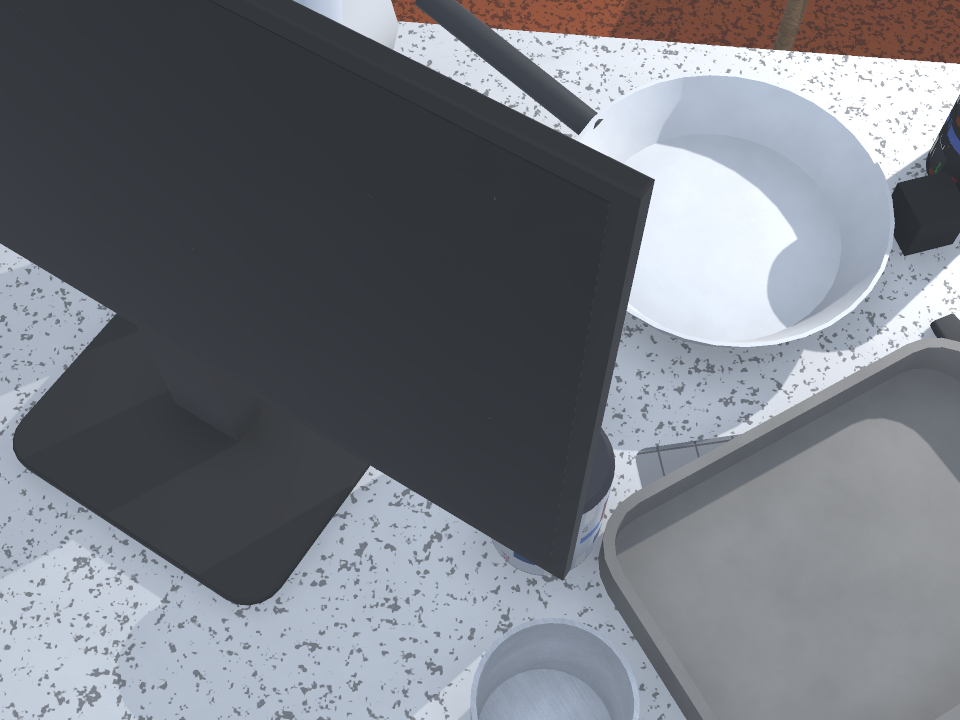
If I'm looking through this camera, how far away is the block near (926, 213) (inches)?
Around 34.7in.
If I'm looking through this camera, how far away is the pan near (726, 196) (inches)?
Around 36.7in.
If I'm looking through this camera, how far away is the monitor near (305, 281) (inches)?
Around 20.3in.
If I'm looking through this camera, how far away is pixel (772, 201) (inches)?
Around 36.6in.
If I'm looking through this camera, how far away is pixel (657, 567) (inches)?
Around 31.3in.
